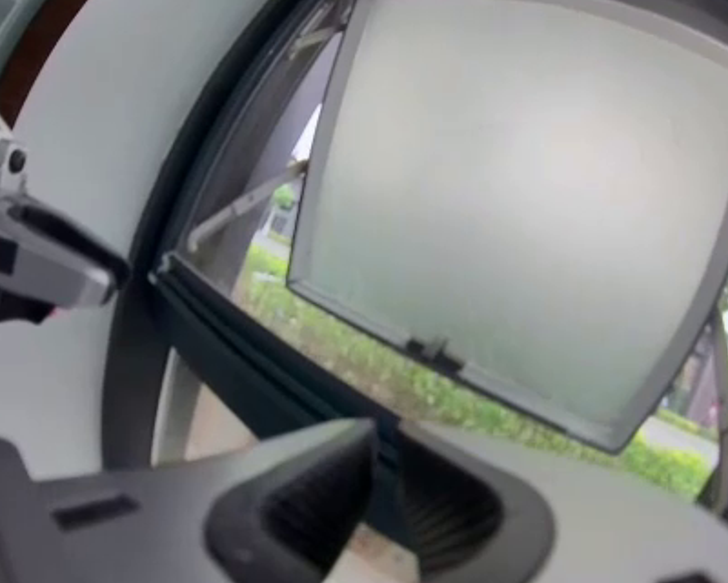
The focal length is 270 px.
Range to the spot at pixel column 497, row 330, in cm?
About 46.1 centimetres.
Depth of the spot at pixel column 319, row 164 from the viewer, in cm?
About 58.3 centimetres.
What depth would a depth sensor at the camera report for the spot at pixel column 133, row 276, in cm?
About 39.8 centimetres.
